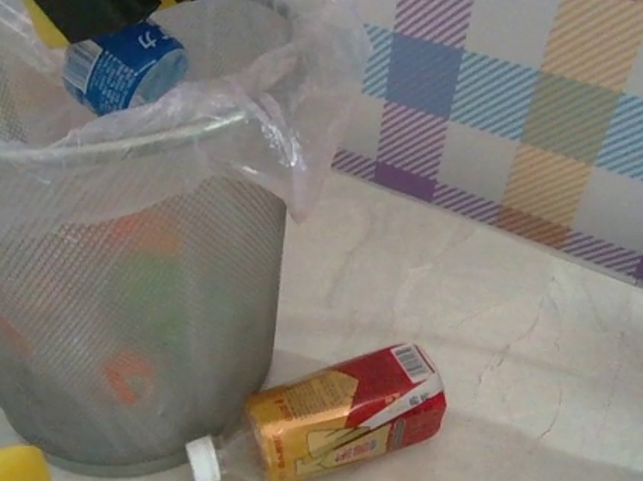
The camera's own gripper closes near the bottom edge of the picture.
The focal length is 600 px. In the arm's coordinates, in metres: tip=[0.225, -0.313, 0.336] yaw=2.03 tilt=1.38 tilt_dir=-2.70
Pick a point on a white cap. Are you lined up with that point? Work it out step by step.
White cap: at (203, 454)
Where the gripper would land, going straight down: below the image
Error right in the image ≈ -0.073 m
Error up in the image ≈ 0.179 m
Image right, in the arm's axes = (cos(yaw), sin(yaw)) = (cos(2.03), sin(2.03)) = (-0.443, 0.896)
Image up, in the arm's axes = (-sin(yaw), cos(yaw)) = (-0.896, -0.443)
Move = error right × image right + error up × image up = -0.073 × (-0.443, 0.896) + 0.179 × (-0.896, -0.443) = (-0.128, -0.145) m
Goal = tip + move = (0.225, -0.313) + (-0.128, -0.145) = (0.097, -0.458) m
Length of the move = √((-0.128)² + (-0.145)²) = 0.193 m
Lined up (within 0.02 m)? 0.193 ≥ 0.02, so no
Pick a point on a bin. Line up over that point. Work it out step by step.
Bin: at (118, 332)
Where the gripper would land, going straight down: below the image
Error right in the image ≈ -0.112 m
Error up in the image ≈ 0.179 m
Image right, in the arm's axes = (cos(yaw), sin(yaw)) = (cos(2.03), sin(2.03)) = (-0.443, 0.896)
Image up, in the arm's axes = (-sin(yaw), cos(yaw)) = (-0.896, -0.443)
Move = error right × image right + error up × image up = -0.112 × (-0.443, 0.896) + 0.179 × (-0.896, -0.443) = (-0.111, -0.180) m
Goal = tip + move = (0.225, -0.313) + (-0.111, -0.180) = (0.114, -0.493) m
Length of the move = √((-0.111)² + (-0.180)²) = 0.211 m
Lined up before the move (within 0.02 m)? 0.211 ≥ 0.02, so no
